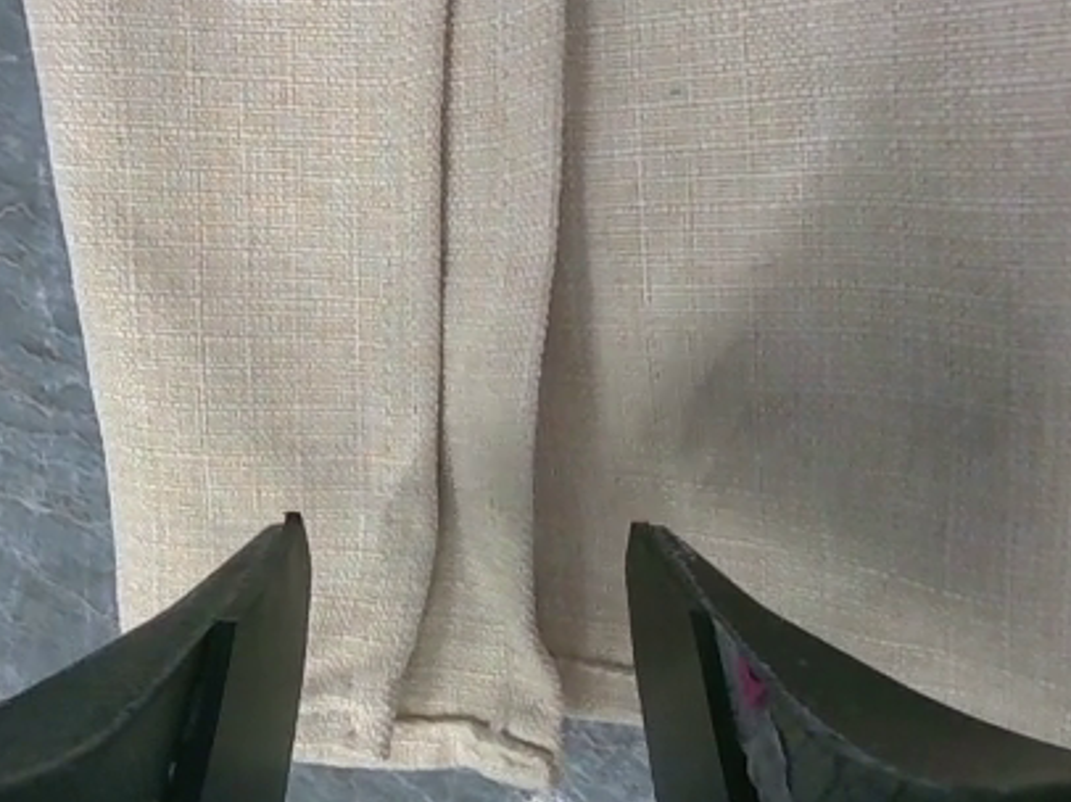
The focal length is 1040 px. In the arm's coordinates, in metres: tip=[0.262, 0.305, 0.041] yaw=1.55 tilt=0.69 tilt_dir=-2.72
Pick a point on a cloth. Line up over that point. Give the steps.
Cloth: at (576, 154)
Where the gripper would land: (513, 501)
Offset right in the picture ≈ 0.009 m
Offset up in the picture ≈ 0.055 m
Picture right, in the arm's axes = (cos(yaw), sin(yaw)) = (cos(1.55), sin(1.55)) = (0.021, 1.000)
Picture up, in the arm's axes = (-sin(yaw), cos(yaw)) = (-1.000, 0.021)
Move = offset right × picture right + offset up × picture up = 0.009 × (0.021, 1.000) + 0.055 × (-1.000, 0.021) = (-0.055, 0.010) m
Target = tip + move = (0.262, 0.305) + (-0.055, 0.010) = (0.207, 0.315) m
Distance to move = √((-0.055)² + 0.010²) = 0.056 m
Already lined up (within 0.02 m)? 0.056 ≥ 0.02, so no
